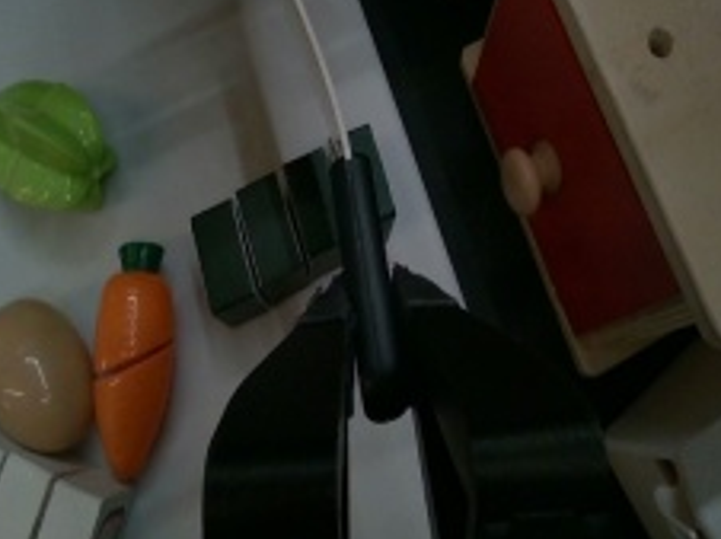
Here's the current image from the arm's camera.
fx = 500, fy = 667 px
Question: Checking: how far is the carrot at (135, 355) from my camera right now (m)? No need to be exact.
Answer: Close to 0.23 metres.

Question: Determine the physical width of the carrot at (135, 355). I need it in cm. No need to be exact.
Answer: The carrot at (135, 355): about 3 centimetres.

